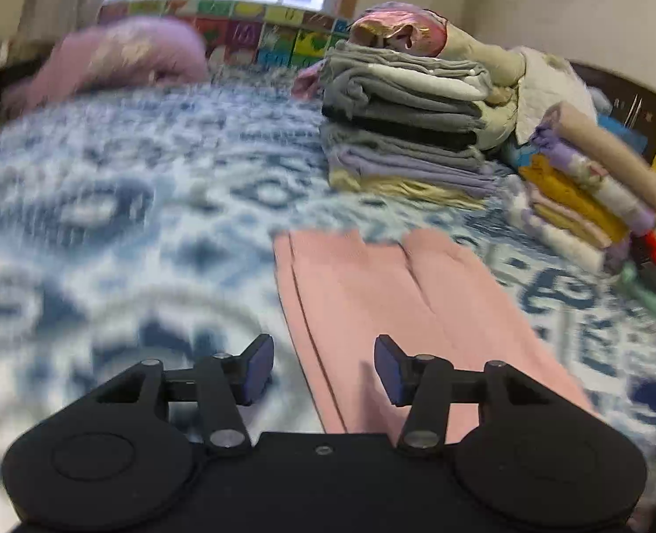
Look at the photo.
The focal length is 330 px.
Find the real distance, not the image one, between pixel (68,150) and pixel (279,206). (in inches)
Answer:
about 15.5 inches
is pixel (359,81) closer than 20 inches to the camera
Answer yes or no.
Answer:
yes
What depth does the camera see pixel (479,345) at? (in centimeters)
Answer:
about 21.7 centimeters
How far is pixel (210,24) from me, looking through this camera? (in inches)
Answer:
about 46.8 inches
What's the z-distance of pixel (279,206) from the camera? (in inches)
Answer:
about 13.7 inches
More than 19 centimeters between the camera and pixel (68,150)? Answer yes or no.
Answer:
yes
